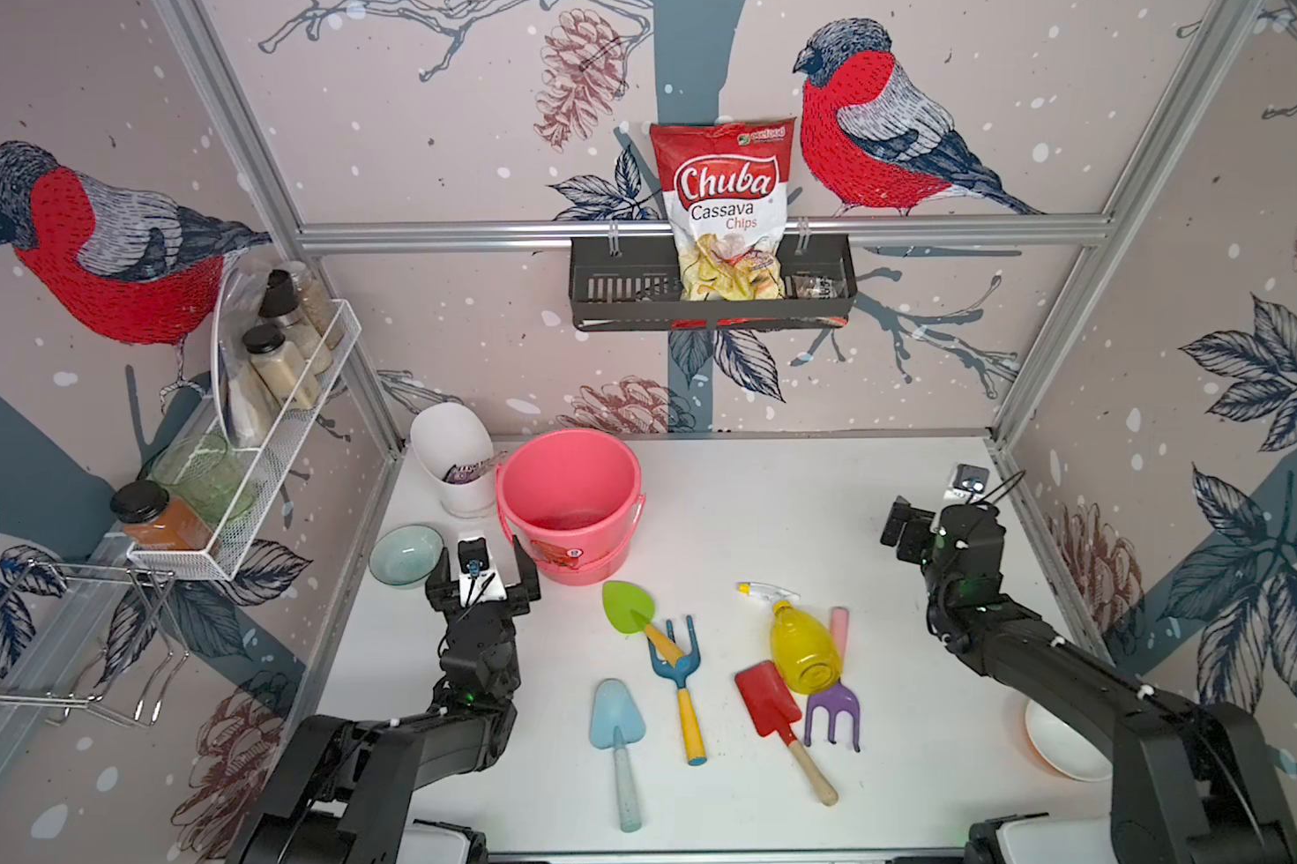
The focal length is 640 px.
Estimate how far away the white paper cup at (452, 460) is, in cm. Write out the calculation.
Endpoints: (452, 402), (452, 517)
Real span ≈ 19.9 cm
Apparent span = 517 - 402 = 115 px
Depth = focal length · real span / apparent span = 640 · 19.9 / 115 = 110.7 cm
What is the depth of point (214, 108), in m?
0.79
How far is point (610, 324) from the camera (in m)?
0.93
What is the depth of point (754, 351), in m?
1.17
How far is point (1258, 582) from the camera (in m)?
0.74
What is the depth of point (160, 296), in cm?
73.5
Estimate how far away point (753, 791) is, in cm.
82.5
